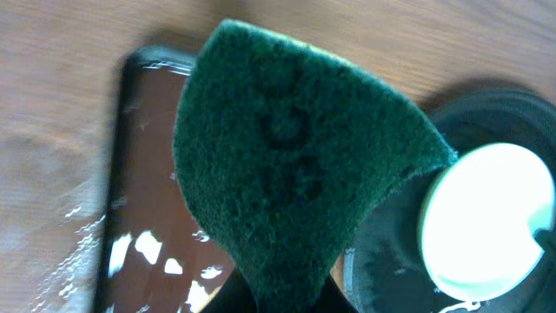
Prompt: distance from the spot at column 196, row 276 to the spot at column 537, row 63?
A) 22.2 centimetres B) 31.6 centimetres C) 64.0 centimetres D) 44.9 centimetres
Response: D

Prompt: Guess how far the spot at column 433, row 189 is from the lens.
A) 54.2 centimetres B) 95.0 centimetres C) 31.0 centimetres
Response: C

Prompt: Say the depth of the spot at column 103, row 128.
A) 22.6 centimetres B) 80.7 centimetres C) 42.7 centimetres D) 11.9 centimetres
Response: A

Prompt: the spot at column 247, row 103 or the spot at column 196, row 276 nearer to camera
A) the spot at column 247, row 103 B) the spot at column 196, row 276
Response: A

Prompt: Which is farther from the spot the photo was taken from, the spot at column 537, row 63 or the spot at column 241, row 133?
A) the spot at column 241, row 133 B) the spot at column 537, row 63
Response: B

